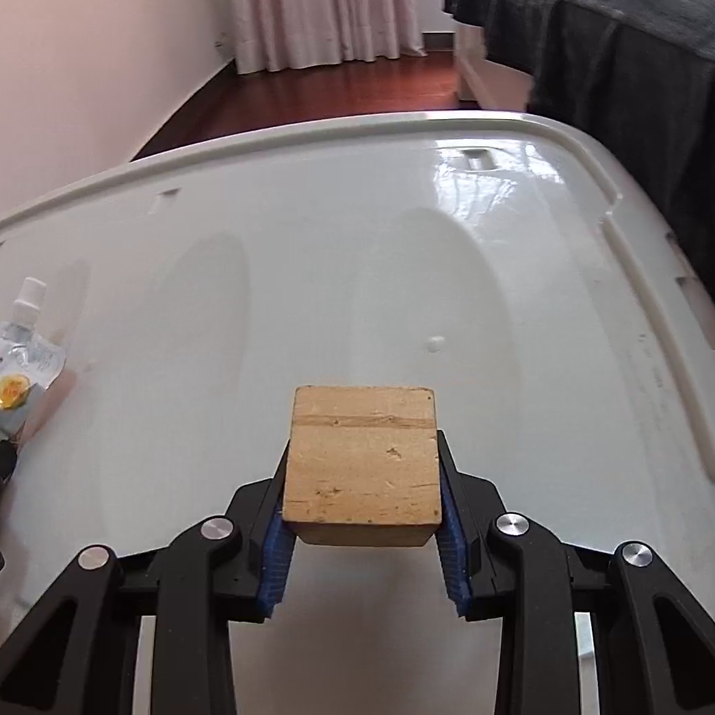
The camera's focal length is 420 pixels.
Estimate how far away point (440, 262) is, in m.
0.201
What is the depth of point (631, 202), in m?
0.209
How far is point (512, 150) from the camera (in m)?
0.263
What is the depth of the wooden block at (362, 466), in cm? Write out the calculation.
Actual span ≈ 3.4 cm
Edge pixels: (287, 465), (438, 467)
Span in pixels = sqrt((438 - 287)^2 + (467 - 465)^2) = 151 px
Depth = focal length * actual span / span in pixels = 420 * 3.4 / 151 = 9.5 cm
